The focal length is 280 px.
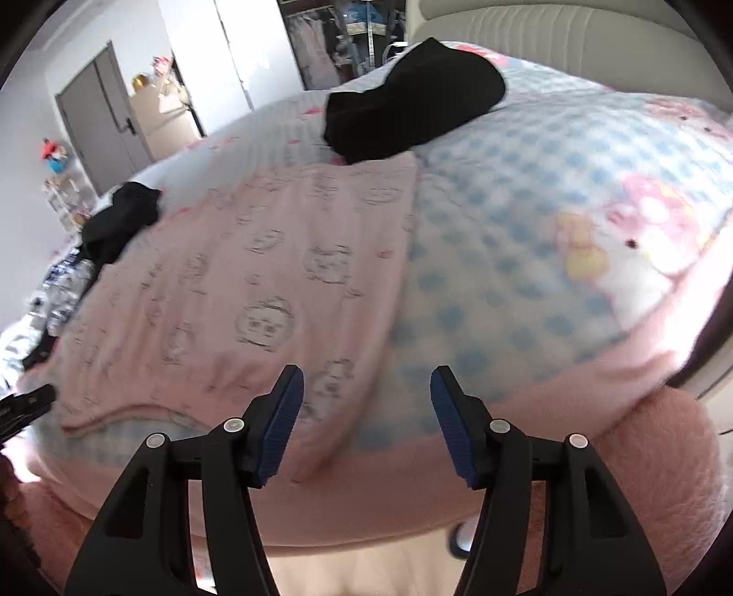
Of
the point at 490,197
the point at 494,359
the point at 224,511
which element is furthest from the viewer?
the point at 490,197

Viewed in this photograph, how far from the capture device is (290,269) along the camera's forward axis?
0.214 meters

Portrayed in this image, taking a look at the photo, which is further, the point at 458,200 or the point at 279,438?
the point at 458,200

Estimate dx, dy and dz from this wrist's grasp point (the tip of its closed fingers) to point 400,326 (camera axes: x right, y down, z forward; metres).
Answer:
(0.018, -0.020, 0.028)

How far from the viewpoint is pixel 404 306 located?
164 millimetres

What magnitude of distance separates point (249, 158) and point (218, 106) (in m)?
1.654

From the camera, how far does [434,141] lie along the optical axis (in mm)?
334

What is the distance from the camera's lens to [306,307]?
0.598 feet

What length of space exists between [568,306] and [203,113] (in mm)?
2324

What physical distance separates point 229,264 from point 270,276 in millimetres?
63

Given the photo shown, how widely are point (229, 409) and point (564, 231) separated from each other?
245 mm

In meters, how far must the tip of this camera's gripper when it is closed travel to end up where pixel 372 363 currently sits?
0.018

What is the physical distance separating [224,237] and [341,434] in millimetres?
259

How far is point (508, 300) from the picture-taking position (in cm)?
14.7

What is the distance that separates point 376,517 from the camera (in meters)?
0.098

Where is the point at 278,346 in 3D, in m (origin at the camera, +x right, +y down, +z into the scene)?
(-0.053, 0.030, 0.167)

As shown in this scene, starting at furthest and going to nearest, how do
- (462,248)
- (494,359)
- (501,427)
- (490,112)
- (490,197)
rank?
(490,112)
(490,197)
(462,248)
(494,359)
(501,427)

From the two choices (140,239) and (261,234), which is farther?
(140,239)

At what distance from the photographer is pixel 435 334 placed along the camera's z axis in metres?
0.148

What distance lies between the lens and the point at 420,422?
123mm

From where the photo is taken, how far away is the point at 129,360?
185mm

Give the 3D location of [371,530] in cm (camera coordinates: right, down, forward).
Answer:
(0.3, 10.4, 9.4)

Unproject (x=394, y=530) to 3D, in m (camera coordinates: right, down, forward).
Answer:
(0.013, 0.102, 0.092)

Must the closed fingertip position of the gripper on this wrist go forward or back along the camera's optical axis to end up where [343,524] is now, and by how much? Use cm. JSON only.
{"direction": "back", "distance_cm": 3.2}

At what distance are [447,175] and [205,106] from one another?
7.020ft

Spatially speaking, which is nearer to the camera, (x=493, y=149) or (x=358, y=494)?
(x=358, y=494)

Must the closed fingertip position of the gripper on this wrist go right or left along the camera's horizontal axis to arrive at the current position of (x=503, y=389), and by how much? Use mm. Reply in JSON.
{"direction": "right", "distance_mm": 66}
